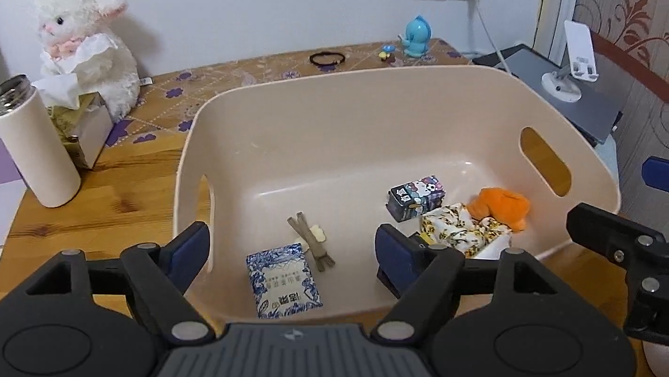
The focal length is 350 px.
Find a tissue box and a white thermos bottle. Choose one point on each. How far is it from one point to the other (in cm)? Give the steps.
Tissue box: pixel (411, 199), depth ≈ 30.1 cm
White thermos bottle: pixel (20, 118), depth ≈ 27.4 cm
Gap across the image ≈ 39.1 cm
Depth gap = 30.1 - 27.4 = 2.7 cm
Total distance = √(gap across the image² + depth gap²) = √(39.1² + 2.7²) = 39.2 cm
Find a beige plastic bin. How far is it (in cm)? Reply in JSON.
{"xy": [322, 146], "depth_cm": 33.5}
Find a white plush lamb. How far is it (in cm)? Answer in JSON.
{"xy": [75, 10], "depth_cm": 39.4}
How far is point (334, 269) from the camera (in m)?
0.279
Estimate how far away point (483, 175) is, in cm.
34.2
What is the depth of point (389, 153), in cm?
35.1
